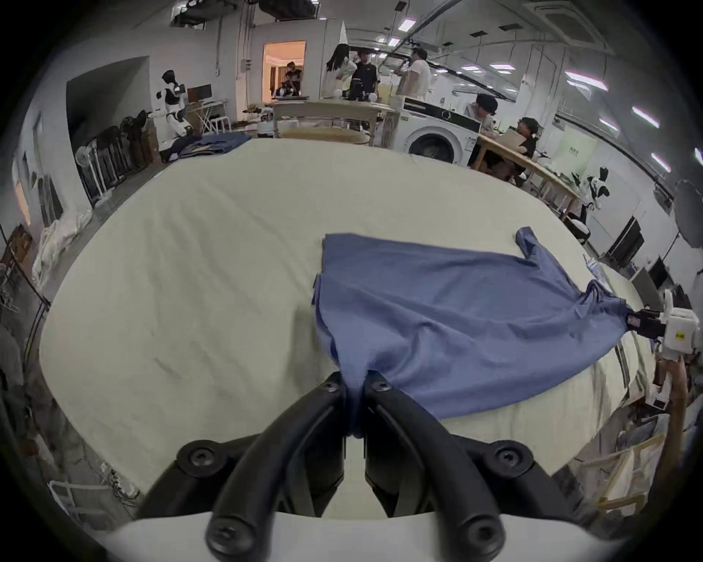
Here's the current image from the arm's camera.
Tell which is farther away: the surface at (285, 137) or the surface at (206, 175).
Answer:
the surface at (285, 137)
Tell which is farther away: the surface at (415, 427) or the surface at (312, 205).
Answer:
the surface at (312, 205)
Tell which is farther away: the surface at (172, 212) or the surface at (358, 292).
Answer:
the surface at (172, 212)
Judging from the image, how far is the surface at (358, 292) from the surface at (285, 137) (centimeters)?
Answer:
approx. 162.4 centimeters
If I drew a straight line from the surface at (415, 427) to the surface at (344, 141), how long would it be (centimeters)?
Answer:
approx. 167.2 centimeters
what is distance of the surface at (344, 141) to the camera
Use centimeters.
Answer:
approx. 132.2 centimeters
Estimate, in the real 3D scene, the distance from the surface at (312, 205) to the surface at (172, 212). Use centimeters.
Answer:
approx. 32.2 centimeters
